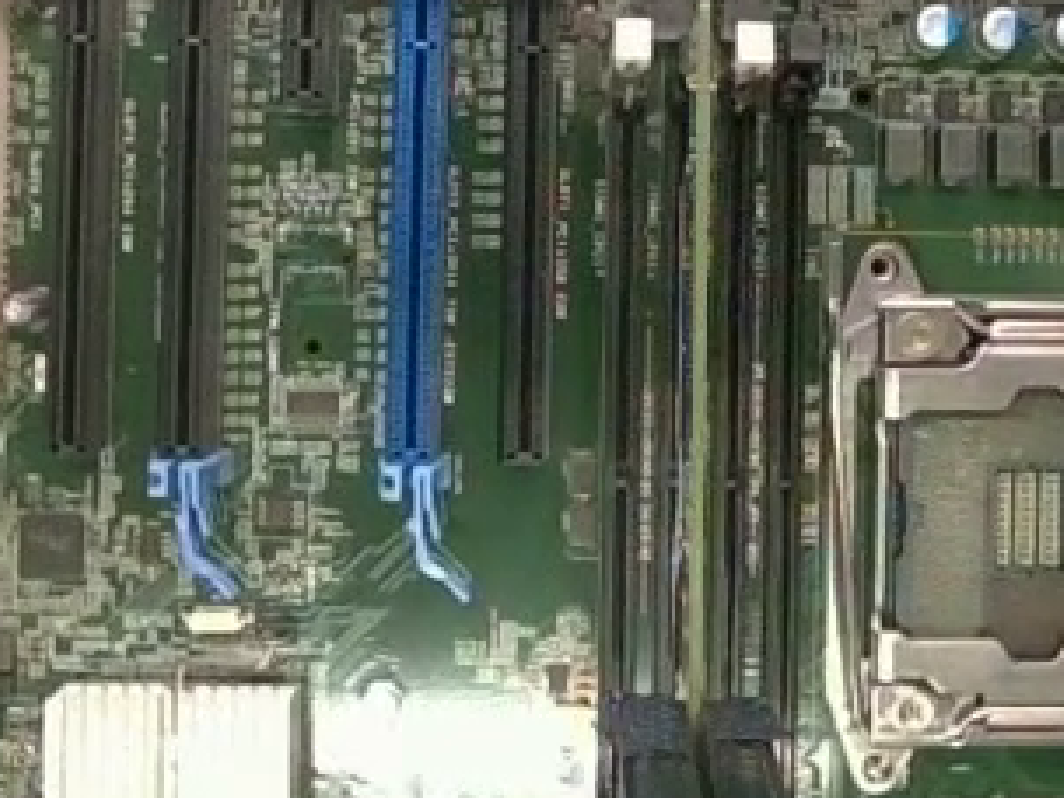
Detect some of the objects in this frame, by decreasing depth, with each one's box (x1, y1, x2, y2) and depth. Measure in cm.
- black PCIe slot: [707, 94, 763, 696]; 26.1 cm
- black PCIe slot: [598, 94, 648, 696]; 26.0 cm
- black PCIe slot: [640, 60, 693, 693]; 26.0 cm
- black PCIe slot: [760, 70, 812, 746]; 26.0 cm

